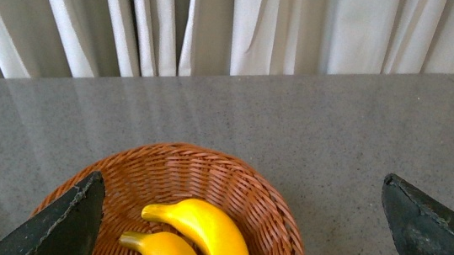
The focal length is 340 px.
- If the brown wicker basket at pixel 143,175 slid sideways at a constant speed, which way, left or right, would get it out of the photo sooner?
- Left
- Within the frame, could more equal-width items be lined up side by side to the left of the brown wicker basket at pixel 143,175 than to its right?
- No
